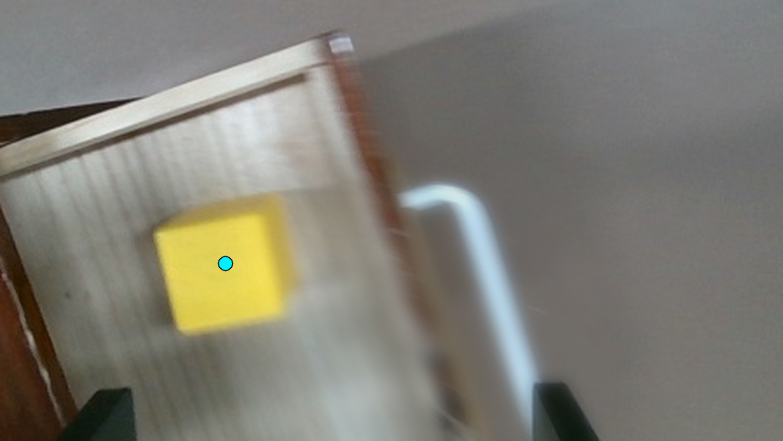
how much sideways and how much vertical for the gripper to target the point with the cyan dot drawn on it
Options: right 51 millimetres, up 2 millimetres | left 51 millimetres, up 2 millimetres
left 51 millimetres, up 2 millimetres
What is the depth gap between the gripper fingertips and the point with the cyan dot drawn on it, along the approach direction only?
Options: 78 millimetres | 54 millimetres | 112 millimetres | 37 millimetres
112 millimetres
